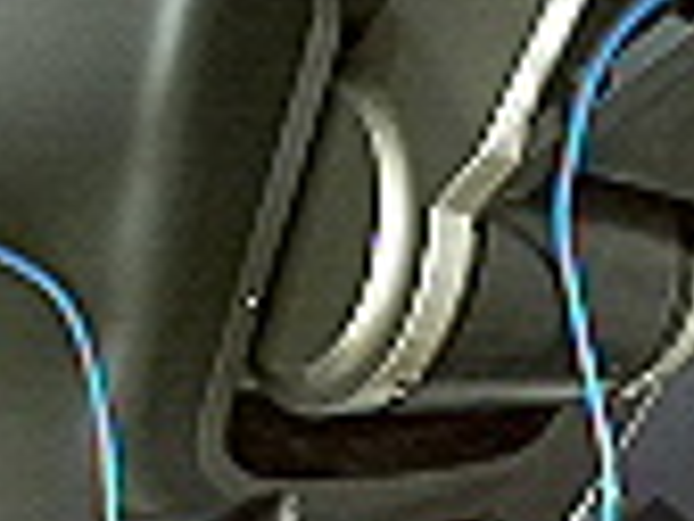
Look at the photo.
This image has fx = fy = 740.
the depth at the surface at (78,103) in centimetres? From the viewpoint of this photo, the surface at (78,103) is 23.8 cm away.
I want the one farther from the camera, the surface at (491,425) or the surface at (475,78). Checking the surface at (491,425) against the surface at (475,78), the farther from the camera turns out to be the surface at (491,425).
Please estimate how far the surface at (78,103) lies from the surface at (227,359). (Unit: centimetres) The Euclidean distance from the surface at (78,103) to the surface at (227,359) measures 9.7 cm.
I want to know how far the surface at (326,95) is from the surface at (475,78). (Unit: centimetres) The distance from the surface at (326,95) to the surface at (475,78) is 5.8 cm.
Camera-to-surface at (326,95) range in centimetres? Measured from the camera, the surface at (326,95) is 24.5 cm away.
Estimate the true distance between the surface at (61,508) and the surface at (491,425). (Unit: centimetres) The real-world distance between the surface at (61,508) and the surface at (491,425) is approximately 20.4 cm.
